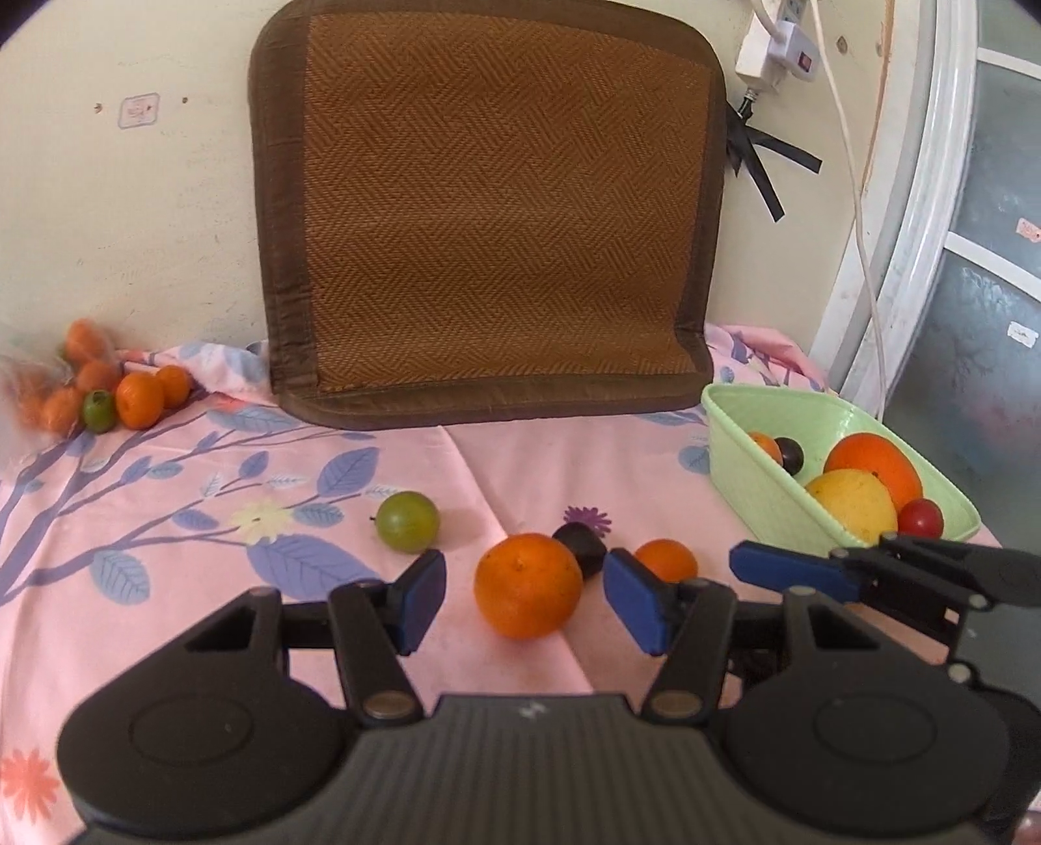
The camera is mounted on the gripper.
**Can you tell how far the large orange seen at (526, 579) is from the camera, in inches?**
Around 6.5 inches

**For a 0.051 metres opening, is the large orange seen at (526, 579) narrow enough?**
Yep

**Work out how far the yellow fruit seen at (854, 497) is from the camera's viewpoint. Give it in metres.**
Around 0.193 metres

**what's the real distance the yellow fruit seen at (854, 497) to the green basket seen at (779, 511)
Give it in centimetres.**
Around 4.1 centimetres

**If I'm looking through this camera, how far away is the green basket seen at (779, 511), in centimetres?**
Around 22.0 centimetres

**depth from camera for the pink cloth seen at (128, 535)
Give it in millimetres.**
Around 166 millimetres

